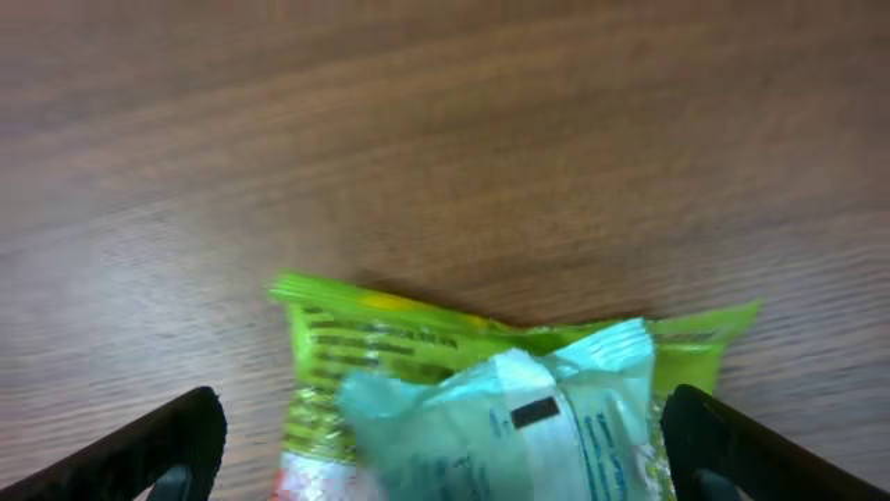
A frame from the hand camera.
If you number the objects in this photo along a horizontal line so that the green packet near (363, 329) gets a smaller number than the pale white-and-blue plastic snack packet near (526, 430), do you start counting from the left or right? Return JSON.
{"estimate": "left"}
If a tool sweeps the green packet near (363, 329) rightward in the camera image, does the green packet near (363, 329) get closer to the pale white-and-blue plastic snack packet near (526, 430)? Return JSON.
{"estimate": "yes"}
